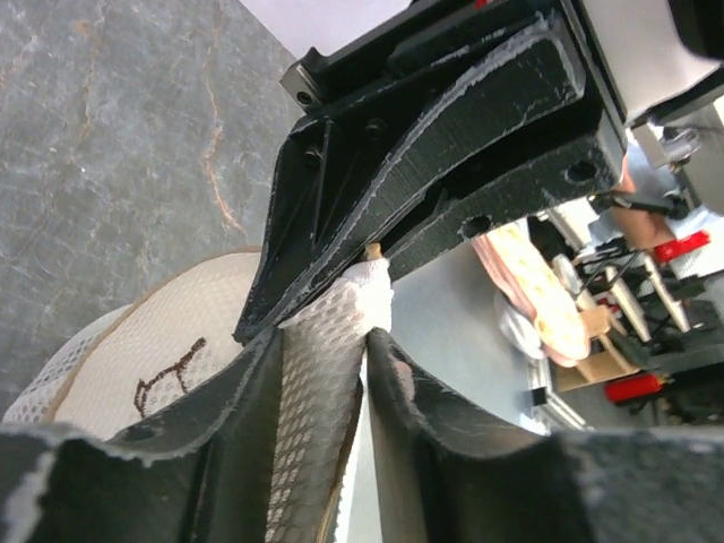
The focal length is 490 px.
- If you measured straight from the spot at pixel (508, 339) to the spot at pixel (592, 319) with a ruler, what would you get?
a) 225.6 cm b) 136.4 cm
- a
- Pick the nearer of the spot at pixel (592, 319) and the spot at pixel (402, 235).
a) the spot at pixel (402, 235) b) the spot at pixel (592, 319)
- a
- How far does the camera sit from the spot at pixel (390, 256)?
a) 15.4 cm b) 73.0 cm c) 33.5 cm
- a
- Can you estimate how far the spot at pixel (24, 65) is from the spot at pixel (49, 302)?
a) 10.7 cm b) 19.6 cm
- b
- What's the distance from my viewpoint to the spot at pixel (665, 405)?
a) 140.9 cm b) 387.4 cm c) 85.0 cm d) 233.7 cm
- b
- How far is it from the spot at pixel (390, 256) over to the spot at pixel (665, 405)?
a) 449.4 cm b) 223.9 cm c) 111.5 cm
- a
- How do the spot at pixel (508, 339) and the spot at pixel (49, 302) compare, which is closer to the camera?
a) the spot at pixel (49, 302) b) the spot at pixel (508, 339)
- a
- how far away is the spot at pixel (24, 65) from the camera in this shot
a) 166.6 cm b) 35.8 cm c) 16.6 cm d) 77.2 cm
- b
